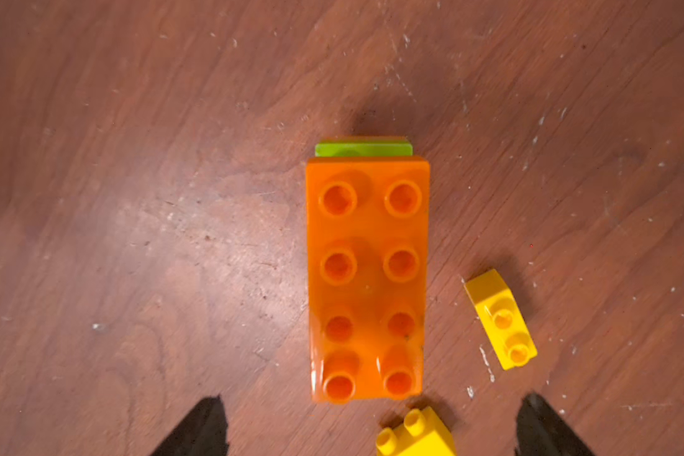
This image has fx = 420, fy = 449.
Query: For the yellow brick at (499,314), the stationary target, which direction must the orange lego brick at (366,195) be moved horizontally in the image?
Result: right
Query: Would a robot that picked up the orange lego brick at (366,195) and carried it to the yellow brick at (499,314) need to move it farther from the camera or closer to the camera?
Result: farther
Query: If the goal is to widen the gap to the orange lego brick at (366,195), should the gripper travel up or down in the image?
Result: down
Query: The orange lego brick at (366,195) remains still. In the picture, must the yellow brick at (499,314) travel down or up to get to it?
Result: up
